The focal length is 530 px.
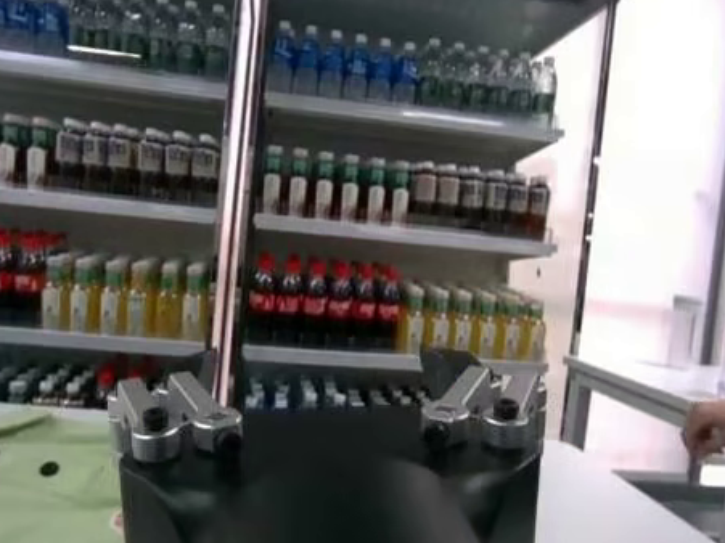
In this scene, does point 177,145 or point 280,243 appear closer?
point 177,145

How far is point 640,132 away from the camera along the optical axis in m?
2.30

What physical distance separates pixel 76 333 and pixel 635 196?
2.18m

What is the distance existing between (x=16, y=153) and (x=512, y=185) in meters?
1.36

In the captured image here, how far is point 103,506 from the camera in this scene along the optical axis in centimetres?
38.2

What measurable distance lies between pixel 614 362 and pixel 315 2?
1349mm

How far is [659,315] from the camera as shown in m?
2.36

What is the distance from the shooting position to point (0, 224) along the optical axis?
1.60m

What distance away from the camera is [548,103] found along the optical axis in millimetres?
1638

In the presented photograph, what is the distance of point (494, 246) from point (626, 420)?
1284 mm

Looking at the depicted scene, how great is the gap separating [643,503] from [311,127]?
1.38 metres

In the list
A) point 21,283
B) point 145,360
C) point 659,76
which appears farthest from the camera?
point 659,76

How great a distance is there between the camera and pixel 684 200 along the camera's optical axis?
92.48 inches

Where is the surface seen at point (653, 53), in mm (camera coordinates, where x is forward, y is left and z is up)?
(2296, -1211, 908)

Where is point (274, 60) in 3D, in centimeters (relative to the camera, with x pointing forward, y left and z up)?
(148.4, 24.9, 59.0)

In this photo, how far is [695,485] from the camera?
234.8cm

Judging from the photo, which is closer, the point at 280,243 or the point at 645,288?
the point at 280,243

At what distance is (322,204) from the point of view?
149.6 centimetres

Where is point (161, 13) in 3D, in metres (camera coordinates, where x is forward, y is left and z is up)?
(1.439, 0.554, 0.709)

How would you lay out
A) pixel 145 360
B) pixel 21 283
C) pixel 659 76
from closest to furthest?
pixel 21 283 < pixel 145 360 < pixel 659 76

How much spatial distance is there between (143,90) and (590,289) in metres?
1.87

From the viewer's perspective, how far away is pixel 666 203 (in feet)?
7.66
